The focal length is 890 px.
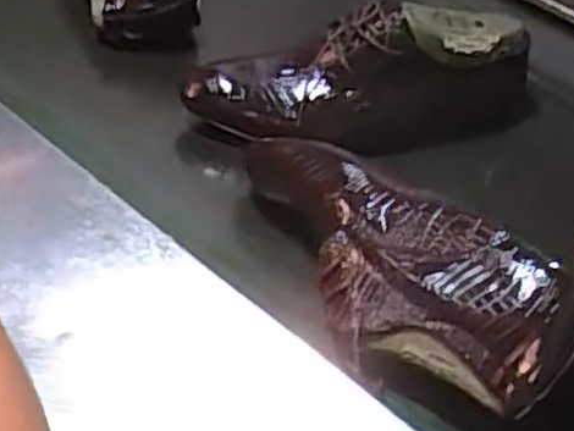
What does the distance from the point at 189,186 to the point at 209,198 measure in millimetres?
25

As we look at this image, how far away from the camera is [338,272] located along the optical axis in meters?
0.563

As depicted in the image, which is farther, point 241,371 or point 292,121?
point 292,121

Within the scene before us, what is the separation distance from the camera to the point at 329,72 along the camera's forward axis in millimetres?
709

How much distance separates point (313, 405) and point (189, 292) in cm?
11.0

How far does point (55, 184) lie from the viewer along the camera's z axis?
60.3cm

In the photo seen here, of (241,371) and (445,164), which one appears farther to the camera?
(445,164)

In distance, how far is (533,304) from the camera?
1.657 feet

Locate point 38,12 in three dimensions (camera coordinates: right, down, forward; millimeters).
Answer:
(-251, -205, 896)

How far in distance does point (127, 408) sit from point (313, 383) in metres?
0.107

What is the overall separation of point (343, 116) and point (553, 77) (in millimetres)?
219

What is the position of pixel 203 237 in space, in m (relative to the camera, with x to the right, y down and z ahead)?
(-0.063, 0.016, 0.671)

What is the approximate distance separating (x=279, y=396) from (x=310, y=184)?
165mm

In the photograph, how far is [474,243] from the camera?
529mm

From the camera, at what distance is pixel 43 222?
585 millimetres

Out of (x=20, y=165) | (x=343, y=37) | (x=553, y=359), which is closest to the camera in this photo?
(x=553, y=359)

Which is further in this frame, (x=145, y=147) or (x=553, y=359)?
(x=145, y=147)

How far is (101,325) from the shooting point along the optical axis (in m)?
0.543

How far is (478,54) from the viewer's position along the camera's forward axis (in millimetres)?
715

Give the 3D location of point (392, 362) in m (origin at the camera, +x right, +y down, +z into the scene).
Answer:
(0.064, 0.089, 0.542)

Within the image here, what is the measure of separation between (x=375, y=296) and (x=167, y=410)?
14.2 cm

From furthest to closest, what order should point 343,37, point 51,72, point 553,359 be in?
point 51,72
point 343,37
point 553,359

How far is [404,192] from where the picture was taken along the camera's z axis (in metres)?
0.588
